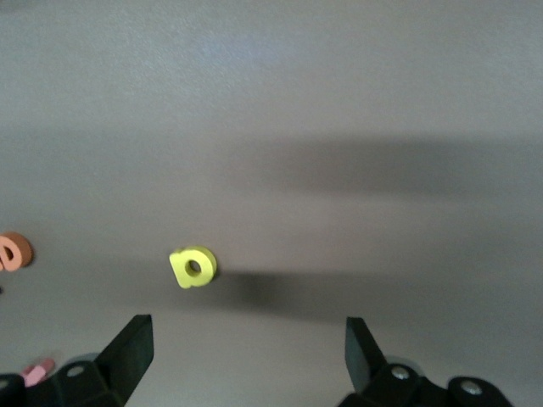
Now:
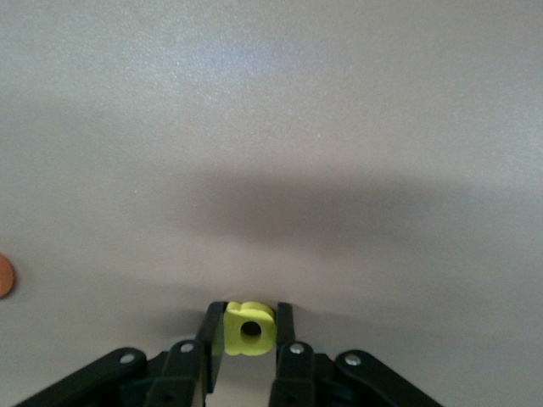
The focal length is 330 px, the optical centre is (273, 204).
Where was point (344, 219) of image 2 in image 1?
[247, 169]
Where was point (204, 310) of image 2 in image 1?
[163, 256]
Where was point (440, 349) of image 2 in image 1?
[352, 265]
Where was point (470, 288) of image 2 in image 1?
[365, 210]
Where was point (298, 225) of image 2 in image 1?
[214, 180]
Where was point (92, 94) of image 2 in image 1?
[46, 108]
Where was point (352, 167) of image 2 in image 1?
[244, 127]
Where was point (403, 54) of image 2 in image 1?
[262, 28]
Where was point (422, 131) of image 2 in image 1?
[293, 86]
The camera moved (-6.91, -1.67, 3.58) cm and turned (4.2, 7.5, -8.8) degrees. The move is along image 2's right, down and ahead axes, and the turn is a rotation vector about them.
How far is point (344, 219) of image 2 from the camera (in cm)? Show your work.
Same point in image 1: (247, 169)
Lens distortion: small
Corrected for the turn = (247, 169) rotated by (-4.2, -7.5, 8.8) degrees = (207, 186)
Disparity in x = 207 - 344 = -137 px
Pixels from centre = 207 - 273 = -66 px
Depth = (focal length × move right - pixels from centre × move ahead) / disparity = (330 × (-6.91) - (-66) × 3.58) / (-137) = (-2280.3 - (-236.28)) / (-137) = -2044.02 / (-137) = 14.9 cm
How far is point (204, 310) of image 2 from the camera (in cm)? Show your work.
Same point in image 1: (163, 256)
Lens distortion: small
Corrected for the turn = (163, 256) rotated by (-4.2, -7.5, 8.8) degrees = (102, 263)
Disparity in x = 102 - 204 = -102 px
Pixels from centre = 102 - 273 = -171 px
Depth = (focal length × move right - pixels from centre × move ahead) / disparity = (330 × (-6.91) - (-171) × 3.58) / (-102) = (-2280.3 - (-612.18)) / (-102) = -1668.12 / (-102) = 16.4 cm
